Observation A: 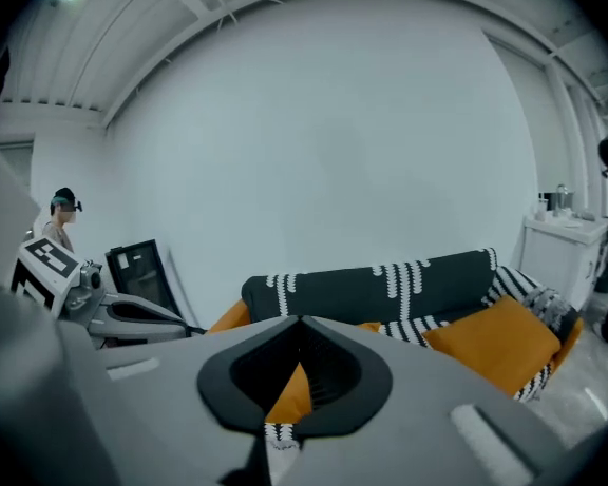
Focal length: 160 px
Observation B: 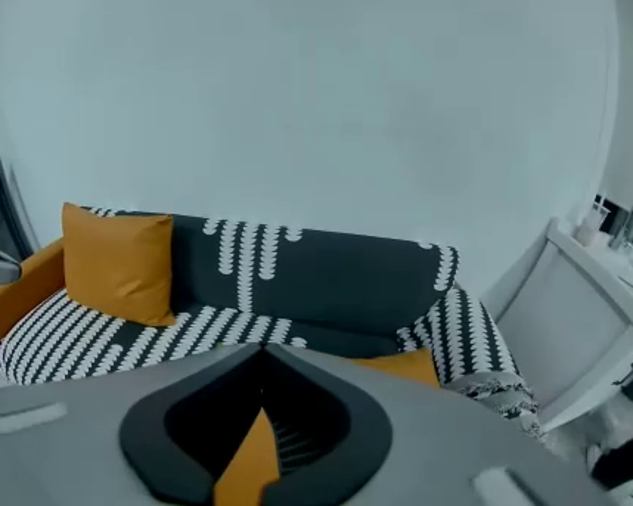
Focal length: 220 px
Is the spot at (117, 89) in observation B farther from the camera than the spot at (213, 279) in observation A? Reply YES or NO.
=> NO
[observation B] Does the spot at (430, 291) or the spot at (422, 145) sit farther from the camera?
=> spot at (430, 291)
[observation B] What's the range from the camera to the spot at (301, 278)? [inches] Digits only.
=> 25.5
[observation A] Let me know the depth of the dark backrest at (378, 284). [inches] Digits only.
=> 29.2
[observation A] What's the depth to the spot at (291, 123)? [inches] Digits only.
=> 28.4
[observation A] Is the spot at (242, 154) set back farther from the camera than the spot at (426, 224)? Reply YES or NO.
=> YES
